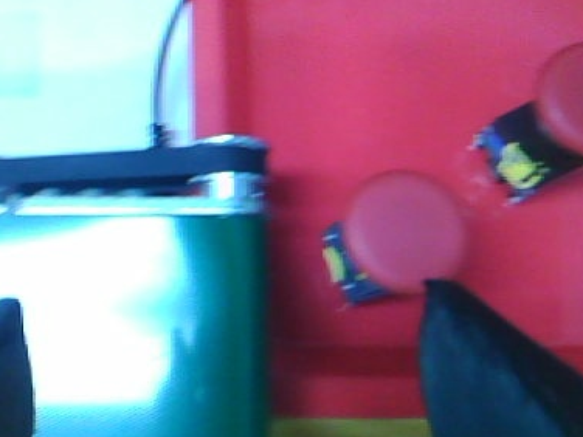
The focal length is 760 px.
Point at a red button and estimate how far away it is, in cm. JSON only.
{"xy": [402, 227], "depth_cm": 23.3}
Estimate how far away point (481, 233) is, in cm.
30.8
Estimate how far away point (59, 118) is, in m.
0.333
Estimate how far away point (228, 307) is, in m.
0.238
